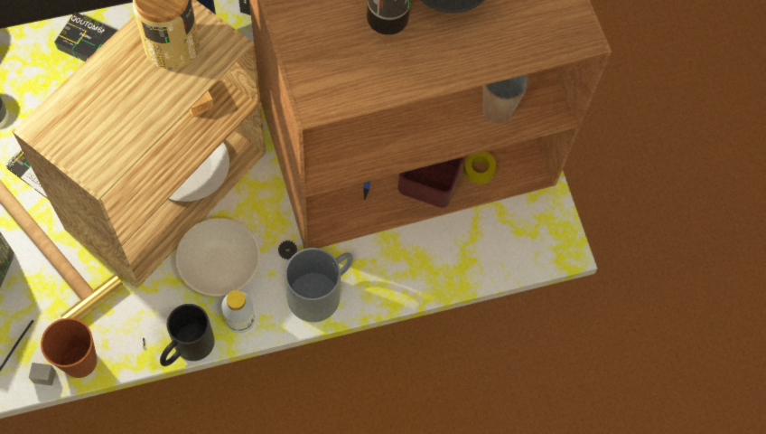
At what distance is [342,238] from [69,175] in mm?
538

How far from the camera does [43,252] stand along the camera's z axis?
6.644ft

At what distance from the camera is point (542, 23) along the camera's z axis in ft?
5.65

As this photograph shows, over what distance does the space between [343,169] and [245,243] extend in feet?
0.90

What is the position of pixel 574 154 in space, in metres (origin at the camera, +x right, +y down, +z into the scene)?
(0.498, -0.163, 3.122)

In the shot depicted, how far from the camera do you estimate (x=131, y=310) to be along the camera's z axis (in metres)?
2.01

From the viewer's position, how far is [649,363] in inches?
114.62

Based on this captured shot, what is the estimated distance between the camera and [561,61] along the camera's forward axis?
1.70 m

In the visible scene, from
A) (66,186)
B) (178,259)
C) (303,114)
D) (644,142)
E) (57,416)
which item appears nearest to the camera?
(303,114)

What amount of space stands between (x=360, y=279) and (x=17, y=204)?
599mm

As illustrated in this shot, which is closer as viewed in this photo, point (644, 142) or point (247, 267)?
point (247, 267)

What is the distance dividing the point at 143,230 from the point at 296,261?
0.29m

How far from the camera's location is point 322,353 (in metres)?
2.89

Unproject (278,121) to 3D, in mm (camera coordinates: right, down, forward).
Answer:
(-166, -151, 1914)

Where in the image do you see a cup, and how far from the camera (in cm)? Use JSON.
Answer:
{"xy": [70, 347], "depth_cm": 197.3}

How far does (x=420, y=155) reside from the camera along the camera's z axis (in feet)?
6.19

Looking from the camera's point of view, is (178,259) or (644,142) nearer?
(178,259)

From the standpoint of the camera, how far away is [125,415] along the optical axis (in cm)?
281.1

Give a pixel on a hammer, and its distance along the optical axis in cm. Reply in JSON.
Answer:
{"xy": [60, 261], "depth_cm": 201.4}
